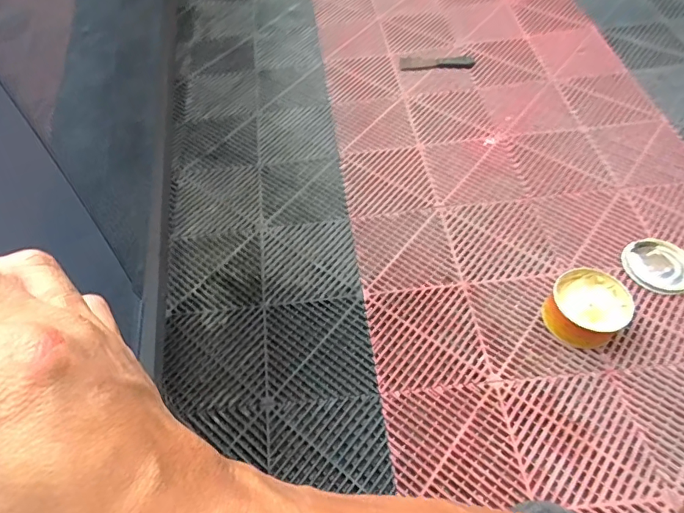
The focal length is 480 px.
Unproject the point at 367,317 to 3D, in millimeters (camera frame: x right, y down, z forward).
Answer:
(50, 120, 940)

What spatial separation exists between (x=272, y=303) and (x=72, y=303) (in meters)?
0.788

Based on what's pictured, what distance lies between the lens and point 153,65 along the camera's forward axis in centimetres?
97.9

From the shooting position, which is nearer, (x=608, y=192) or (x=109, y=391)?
(x=109, y=391)

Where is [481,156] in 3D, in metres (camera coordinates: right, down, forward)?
(0.336, -0.244, 1.190)

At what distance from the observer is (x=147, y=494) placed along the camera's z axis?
139 mm

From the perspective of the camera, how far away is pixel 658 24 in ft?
6.260

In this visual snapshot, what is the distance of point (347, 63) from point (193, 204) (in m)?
0.679

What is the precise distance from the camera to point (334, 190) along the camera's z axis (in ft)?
3.767

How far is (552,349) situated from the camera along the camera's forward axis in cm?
90.0

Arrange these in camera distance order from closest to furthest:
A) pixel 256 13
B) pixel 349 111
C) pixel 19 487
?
pixel 19 487 → pixel 349 111 → pixel 256 13

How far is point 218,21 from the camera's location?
1681 millimetres

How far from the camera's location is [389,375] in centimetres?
87.1

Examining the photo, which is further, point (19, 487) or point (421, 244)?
point (421, 244)

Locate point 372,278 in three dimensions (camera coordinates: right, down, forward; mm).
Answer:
(61, 45, 999)

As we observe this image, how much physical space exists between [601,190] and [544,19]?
1080 mm

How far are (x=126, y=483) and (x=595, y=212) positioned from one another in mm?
1153

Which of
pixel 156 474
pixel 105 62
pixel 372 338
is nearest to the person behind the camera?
pixel 156 474

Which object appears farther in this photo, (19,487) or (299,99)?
(299,99)

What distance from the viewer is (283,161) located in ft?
3.976

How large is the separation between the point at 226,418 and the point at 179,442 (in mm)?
717

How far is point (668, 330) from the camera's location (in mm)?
921

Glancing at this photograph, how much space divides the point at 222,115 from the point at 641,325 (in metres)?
1.106
